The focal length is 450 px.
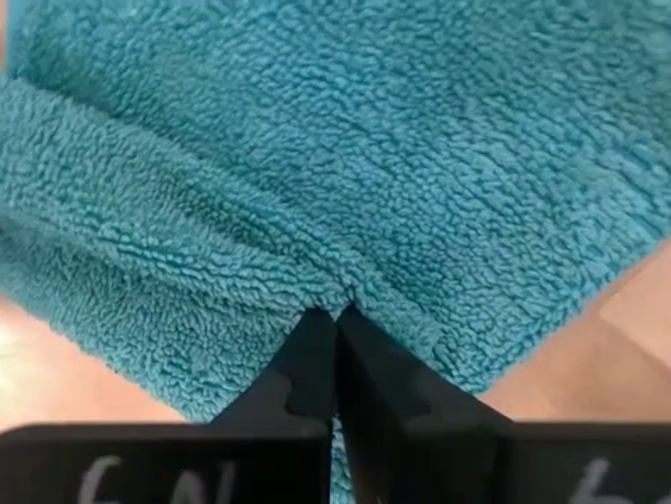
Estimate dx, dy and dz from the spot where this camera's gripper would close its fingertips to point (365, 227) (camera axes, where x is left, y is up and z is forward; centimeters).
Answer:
(-0.5, 2.5, 0.1)

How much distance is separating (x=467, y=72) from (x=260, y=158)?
5.1 cm

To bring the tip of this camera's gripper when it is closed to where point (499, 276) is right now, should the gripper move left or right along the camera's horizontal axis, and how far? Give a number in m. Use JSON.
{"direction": "right", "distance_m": 0.036}

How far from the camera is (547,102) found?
0.327 ft

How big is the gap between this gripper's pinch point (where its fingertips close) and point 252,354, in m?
0.024

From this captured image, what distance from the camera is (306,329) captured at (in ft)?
0.300

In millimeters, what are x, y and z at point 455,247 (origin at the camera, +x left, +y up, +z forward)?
(-27, 1, 108)

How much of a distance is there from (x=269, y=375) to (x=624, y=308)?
0.291ft

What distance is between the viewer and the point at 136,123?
0.371 ft

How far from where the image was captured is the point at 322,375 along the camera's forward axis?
0.072 metres

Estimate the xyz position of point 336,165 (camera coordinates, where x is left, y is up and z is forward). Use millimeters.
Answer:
(0, 20, 109)

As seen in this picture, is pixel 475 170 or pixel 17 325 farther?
pixel 17 325

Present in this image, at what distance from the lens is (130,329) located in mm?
121

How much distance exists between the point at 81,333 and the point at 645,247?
144 mm

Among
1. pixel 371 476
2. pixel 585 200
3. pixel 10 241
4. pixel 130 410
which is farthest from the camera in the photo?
pixel 130 410

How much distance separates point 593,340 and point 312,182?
79mm

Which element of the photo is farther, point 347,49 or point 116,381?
point 116,381

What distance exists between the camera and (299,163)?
4.32 inches

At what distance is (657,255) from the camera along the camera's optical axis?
4.23 inches

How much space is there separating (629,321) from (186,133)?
0.384 feet

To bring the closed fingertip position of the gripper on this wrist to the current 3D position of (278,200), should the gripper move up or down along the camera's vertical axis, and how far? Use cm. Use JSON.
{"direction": "up", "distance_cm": 3.1}

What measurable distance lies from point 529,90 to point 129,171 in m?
0.095

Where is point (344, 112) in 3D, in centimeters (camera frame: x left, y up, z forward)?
(-0.2, 3.2, 10.6)

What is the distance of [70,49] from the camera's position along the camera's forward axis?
0.361 ft

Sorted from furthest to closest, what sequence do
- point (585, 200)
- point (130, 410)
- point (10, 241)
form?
point (130, 410)
point (10, 241)
point (585, 200)

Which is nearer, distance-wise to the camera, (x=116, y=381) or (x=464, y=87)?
(x=464, y=87)

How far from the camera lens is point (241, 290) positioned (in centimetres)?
10.9
